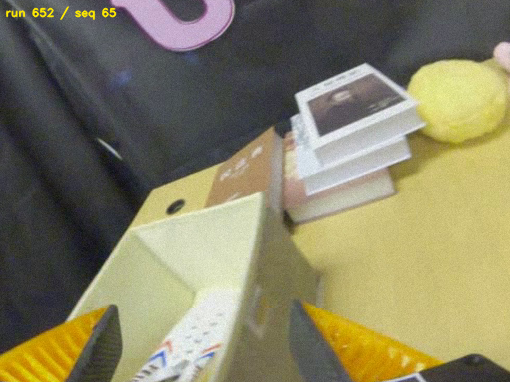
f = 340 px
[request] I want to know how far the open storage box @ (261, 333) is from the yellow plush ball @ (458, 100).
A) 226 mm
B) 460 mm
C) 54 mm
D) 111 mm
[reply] B
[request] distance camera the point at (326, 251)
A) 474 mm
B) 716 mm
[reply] A
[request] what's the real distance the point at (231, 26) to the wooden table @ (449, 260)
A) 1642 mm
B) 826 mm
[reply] B
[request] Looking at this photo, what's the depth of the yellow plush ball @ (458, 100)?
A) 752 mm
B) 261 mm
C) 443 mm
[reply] C
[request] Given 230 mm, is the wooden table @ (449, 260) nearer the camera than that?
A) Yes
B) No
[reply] B
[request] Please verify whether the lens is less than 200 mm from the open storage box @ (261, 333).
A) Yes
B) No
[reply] B
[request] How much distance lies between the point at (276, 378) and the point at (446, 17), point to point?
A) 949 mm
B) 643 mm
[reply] A
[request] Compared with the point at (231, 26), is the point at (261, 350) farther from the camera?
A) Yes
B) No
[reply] B
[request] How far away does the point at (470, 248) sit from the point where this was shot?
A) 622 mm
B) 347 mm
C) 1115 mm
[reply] B
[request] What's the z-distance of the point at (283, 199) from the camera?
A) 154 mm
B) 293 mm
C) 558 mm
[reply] C
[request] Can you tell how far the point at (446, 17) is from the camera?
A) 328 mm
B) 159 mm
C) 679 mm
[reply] C
